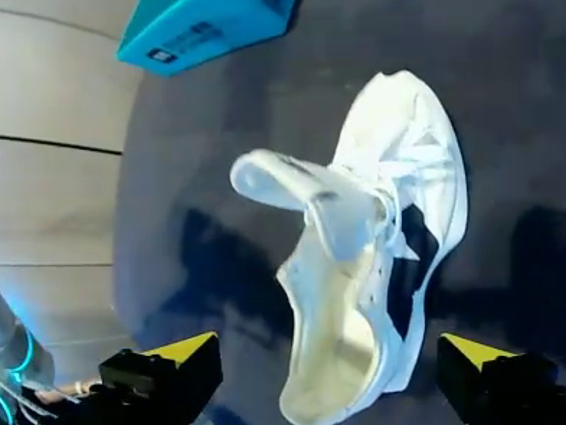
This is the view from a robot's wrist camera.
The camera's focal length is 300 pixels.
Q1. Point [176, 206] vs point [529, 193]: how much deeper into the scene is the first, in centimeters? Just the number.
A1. 34.1

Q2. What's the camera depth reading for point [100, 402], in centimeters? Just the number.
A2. 6.0

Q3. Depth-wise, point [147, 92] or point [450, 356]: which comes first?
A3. point [450, 356]

